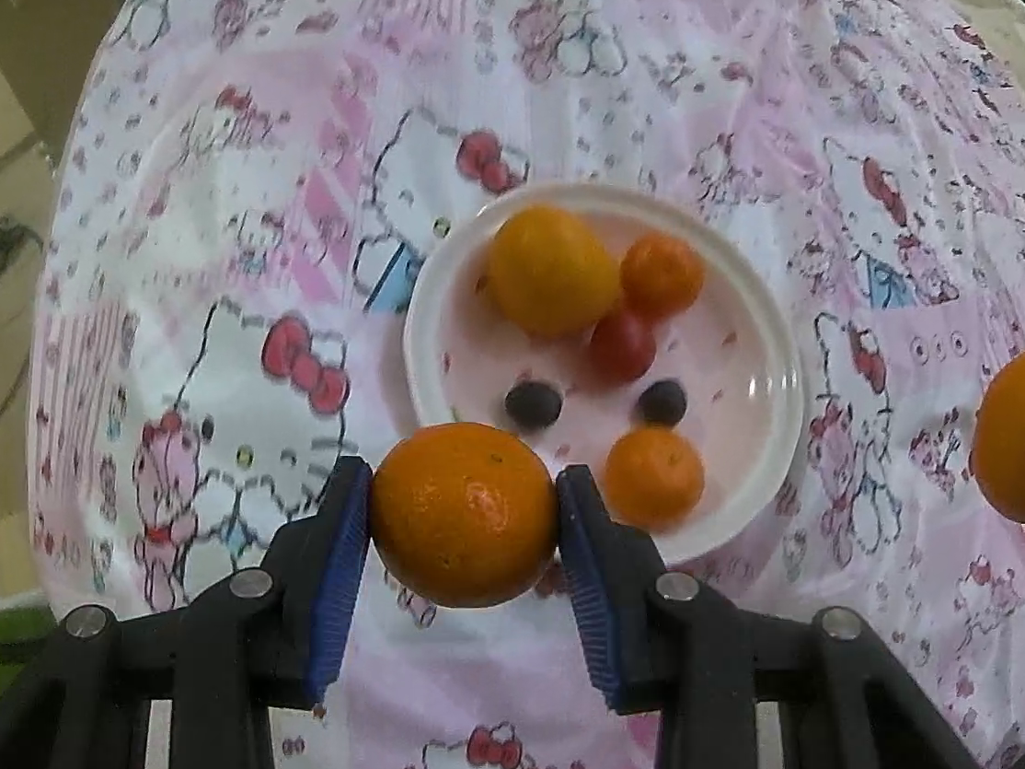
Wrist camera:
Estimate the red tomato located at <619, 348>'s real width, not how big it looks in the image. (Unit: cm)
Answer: My estimate is 3.3 centimeters.
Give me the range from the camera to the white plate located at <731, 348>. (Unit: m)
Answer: Roughly 0.280 meters from the viewpoint.
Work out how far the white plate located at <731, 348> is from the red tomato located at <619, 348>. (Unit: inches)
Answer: My estimate is 2.9 inches.
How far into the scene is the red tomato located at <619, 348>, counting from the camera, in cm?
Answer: Depth: 25.7 centimeters.
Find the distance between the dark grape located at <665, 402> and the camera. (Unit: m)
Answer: 0.255 meters from the camera.
